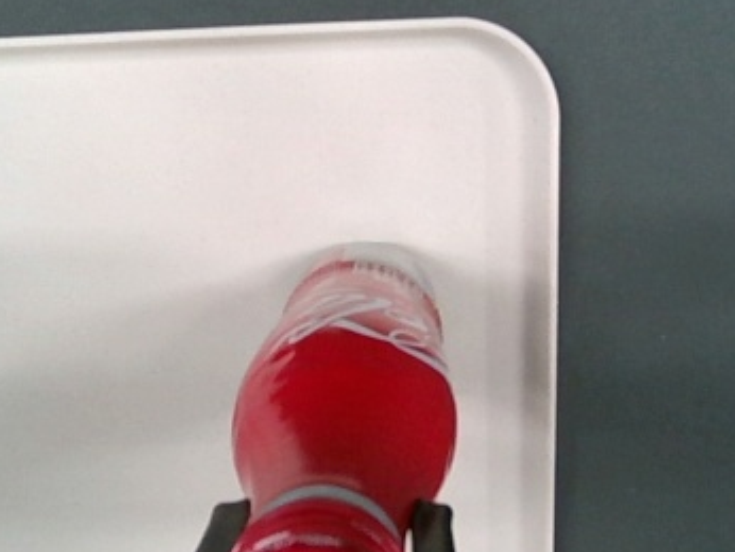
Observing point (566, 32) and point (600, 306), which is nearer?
point (566, 32)

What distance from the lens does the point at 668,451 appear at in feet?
1.036

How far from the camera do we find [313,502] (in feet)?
0.431

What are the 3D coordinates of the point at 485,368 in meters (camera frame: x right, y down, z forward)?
(0.044, 0.034, 0.305)

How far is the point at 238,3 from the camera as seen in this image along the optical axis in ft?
0.900

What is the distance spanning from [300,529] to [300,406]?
47mm

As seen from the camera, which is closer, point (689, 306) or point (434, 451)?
point (434, 451)

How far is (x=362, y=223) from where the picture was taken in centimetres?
29.2

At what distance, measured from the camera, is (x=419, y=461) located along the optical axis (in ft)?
0.545

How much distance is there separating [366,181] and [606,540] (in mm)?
172

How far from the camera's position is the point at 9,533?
1.058 feet

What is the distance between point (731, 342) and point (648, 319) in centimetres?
3.3

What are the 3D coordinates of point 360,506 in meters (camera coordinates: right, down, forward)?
(-0.001, 0.038, 0.133)

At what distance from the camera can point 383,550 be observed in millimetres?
124

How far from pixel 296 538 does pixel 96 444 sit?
214 mm

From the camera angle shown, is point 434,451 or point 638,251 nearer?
point 434,451

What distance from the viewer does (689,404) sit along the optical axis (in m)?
0.311

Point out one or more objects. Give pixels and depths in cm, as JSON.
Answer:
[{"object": "coke bottle", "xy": [345, 406], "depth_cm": 16.7}, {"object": "pale beige tray", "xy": [3, 395], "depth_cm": 30.8}]
